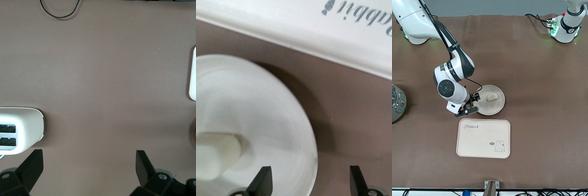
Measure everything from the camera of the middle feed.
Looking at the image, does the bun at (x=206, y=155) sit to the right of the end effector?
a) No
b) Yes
a)
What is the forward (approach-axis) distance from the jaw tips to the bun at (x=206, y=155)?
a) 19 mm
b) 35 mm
b)
